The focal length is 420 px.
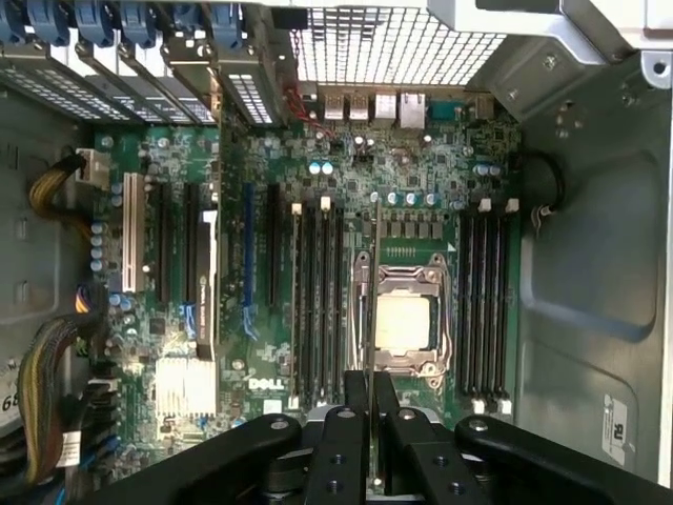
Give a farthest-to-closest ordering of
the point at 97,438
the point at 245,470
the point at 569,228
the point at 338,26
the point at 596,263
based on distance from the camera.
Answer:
1. the point at 97,438
2. the point at 569,228
3. the point at 596,263
4. the point at 338,26
5. the point at 245,470

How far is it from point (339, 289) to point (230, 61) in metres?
0.170

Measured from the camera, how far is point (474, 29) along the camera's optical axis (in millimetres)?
176

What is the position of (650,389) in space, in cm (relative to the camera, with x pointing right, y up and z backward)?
(13.9, -5.9, -18.1)

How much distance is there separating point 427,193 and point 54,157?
26.2cm

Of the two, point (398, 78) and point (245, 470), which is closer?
point (245, 470)

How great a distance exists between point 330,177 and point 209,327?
0.141 metres

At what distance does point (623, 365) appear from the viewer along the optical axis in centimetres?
20.2

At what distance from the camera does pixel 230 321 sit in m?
0.264

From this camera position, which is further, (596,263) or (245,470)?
(596,263)

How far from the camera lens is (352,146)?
12.23 inches

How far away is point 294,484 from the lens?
95mm

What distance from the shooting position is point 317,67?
0.249 m

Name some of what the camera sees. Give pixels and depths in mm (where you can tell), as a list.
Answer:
- CPU socket (406, 321): 307 mm
- ram (373, 284)

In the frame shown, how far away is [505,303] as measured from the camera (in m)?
0.314

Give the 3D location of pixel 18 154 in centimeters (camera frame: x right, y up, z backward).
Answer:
(-18.9, 6.2, -24.4)

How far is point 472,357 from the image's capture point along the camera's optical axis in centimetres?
31.3

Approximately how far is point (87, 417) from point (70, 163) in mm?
170
